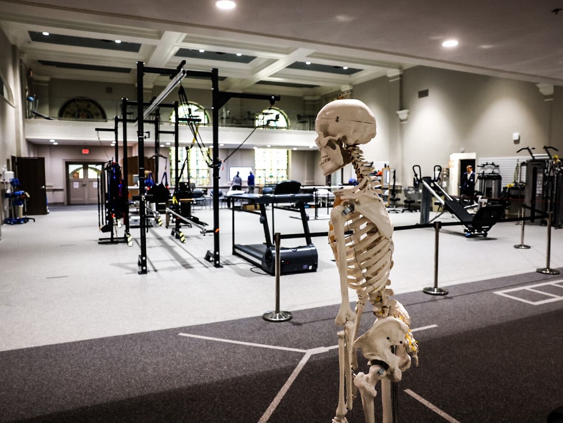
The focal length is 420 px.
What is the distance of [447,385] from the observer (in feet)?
8.96

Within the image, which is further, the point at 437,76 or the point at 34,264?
the point at 437,76

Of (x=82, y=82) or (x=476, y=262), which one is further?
(x=82, y=82)

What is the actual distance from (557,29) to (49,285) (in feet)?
21.9

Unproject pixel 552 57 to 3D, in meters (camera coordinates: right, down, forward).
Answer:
(3.79, -2.14, 5.86)

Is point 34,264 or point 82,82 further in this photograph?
point 82,82

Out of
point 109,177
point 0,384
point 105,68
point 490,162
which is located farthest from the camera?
point 105,68

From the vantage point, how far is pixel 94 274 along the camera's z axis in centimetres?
589

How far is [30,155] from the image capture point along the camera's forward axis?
18.2 meters

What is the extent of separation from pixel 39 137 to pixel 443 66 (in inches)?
602

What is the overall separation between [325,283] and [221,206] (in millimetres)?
14004

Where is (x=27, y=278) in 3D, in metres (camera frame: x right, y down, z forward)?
(-3.38, 0.89, 5.63)

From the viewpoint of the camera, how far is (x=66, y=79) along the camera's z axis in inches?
786

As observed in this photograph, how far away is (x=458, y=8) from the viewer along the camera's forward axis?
4.11 metres

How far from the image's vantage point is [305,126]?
69.1 feet

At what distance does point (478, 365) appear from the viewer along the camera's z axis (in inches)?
119

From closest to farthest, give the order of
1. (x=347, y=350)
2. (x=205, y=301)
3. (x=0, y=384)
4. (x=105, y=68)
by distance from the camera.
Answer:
1. (x=347, y=350)
2. (x=0, y=384)
3. (x=205, y=301)
4. (x=105, y=68)

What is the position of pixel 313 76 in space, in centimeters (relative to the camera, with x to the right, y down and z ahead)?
(152, -631, 1976)

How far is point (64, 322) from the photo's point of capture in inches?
156

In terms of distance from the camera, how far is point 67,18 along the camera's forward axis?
426 cm

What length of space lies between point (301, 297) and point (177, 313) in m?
1.37

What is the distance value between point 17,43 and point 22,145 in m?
3.48

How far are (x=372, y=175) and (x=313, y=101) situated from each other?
23148 mm
